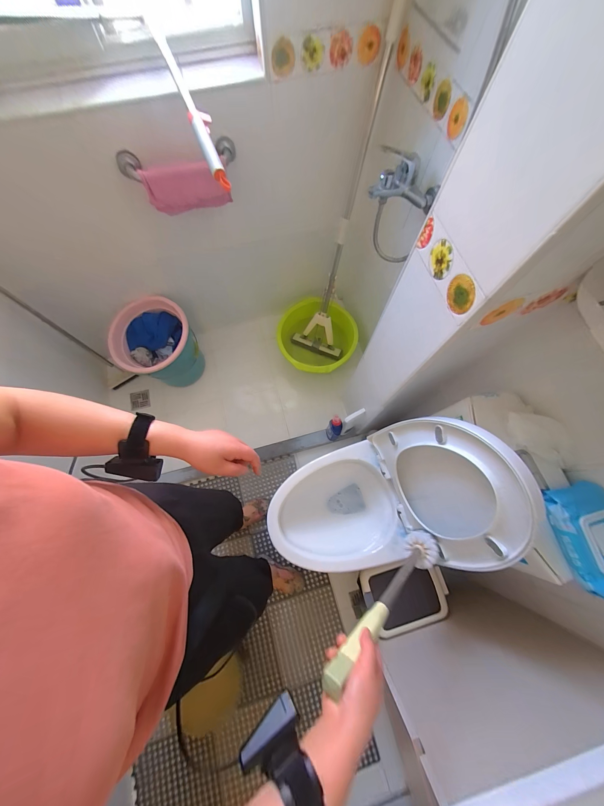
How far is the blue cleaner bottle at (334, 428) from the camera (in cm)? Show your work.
Edge pixels: (339, 417), (329, 441)
Actual size ≈ 11.6 cm
Size in the image = √((339 - 329)² + (441 - 417)²) = 26 px
Focal length ≈ 260 px
Depth = focal length · actual size / size in the image = 260 · 11.6 / 26 = 116.0 cm
